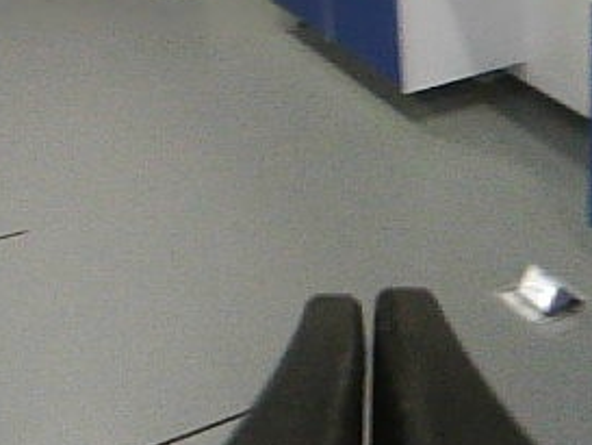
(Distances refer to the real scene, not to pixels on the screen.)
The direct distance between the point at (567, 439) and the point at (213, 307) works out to 65 cm.
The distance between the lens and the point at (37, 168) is 238 cm.
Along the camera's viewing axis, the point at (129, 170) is 234 cm out.
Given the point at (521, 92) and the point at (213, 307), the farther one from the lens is the point at (521, 92).
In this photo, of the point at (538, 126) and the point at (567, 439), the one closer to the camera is the point at (567, 439).
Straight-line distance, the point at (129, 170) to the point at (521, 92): 94 cm.
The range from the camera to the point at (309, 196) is 219 cm.
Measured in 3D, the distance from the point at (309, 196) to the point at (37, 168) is 62 cm.
